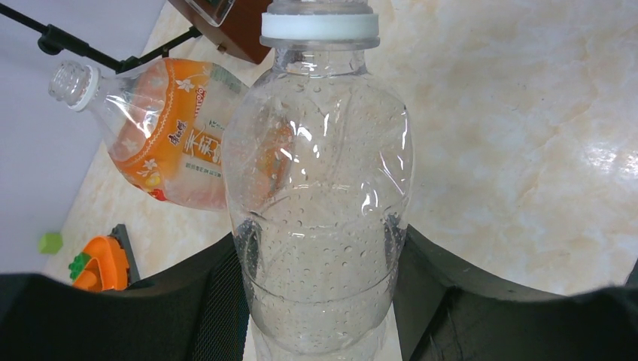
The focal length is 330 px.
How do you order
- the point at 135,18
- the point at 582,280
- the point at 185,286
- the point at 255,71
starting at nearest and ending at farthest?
the point at 185,286, the point at 582,280, the point at 255,71, the point at 135,18

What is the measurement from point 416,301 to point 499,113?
0.201 meters

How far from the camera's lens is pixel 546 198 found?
0.714ft

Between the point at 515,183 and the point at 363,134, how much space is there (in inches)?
7.42

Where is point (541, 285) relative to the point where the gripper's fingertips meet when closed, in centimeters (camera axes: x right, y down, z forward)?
(14.0, 4.8, 5.9)

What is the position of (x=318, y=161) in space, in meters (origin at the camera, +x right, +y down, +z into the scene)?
(-0.002, -0.005, 0.086)

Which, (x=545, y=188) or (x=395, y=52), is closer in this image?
(x=545, y=188)

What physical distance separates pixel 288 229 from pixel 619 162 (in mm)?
228

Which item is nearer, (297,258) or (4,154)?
(297,258)

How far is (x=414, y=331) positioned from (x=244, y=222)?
6.2 cm

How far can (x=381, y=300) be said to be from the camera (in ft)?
0.345

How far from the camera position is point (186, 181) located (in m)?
0.254

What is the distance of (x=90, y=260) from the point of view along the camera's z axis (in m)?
0.447

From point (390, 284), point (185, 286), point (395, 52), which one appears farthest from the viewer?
point (395, 52)

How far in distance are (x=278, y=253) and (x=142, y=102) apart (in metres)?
0.189

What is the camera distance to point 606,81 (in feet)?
0.708

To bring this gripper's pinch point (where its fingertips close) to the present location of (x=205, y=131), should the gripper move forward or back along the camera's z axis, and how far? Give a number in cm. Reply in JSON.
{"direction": "forward", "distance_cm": 11.2}

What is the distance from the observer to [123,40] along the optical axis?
561 mm

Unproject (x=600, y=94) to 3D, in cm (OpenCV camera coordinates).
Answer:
(18.5, -5.8, 21.6)

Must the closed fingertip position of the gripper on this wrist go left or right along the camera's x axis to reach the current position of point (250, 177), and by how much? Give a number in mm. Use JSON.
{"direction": "left", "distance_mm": 20}

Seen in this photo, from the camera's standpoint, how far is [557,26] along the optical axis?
240 mm

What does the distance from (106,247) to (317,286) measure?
459 mm

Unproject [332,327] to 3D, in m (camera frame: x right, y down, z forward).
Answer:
(0.002, 0.044, 0.098)

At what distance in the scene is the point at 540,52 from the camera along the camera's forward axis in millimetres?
241

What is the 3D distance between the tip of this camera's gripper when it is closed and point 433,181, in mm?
142

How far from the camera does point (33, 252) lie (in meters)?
0.563
